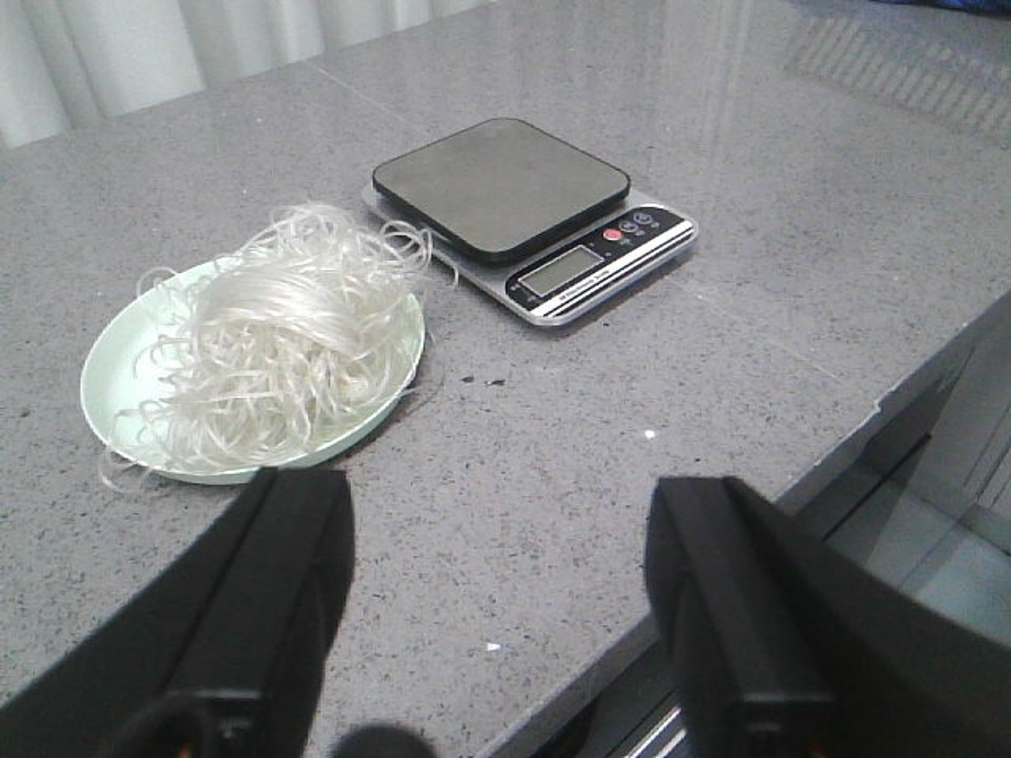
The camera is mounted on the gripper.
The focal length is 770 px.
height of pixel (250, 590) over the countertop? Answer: 229 mm
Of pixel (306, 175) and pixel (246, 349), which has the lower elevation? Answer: Pixel (306, 175)
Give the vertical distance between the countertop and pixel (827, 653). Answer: 229 mm
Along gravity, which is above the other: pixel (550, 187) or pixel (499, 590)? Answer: Pixel (550, 187)
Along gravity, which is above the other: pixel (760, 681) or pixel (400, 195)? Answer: Pixel (760, 681)
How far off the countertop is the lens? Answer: 304 mm
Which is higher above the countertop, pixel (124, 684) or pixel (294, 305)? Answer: Pixel (124, 684)
